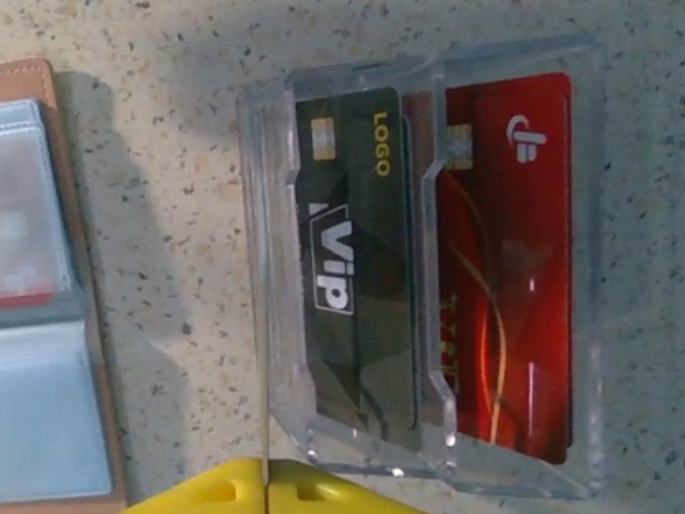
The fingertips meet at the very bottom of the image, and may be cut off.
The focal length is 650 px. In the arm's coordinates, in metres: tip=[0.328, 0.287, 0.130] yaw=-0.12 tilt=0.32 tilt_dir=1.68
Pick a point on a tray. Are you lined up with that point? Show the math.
Tray: at (271, 150)
Going straight down, the gripper lands at: (292, 313)
Error right in the picture ≈ -0.007 m
Error up in the picture ≈ 0.051 m
Picture right, in the arm's axes = (cos(yaw), sin(yaw)) = (cos(-0.12), sin(-0.12)) = (0.993, -0.120)
Picture up, in the arm's axes = (-sin(yaw), cos(yaw)) = (0.120, 0.993)
Move = error right × picture right + error up × picture up = -0.007 × (0.993, -0.120) + 0.051 × (0.120, 0.993) = (-0.001, 0.051) m
Goal = tip + move = (0.328, 0.287) + (-0.001, 0.051) = (0.327, 0.338) m
Distance to move = √((-0.001)² + 0.051²) = 0.051 m
Lined up (within 0.02 m)? 0.051 ≥ 0.02, so no
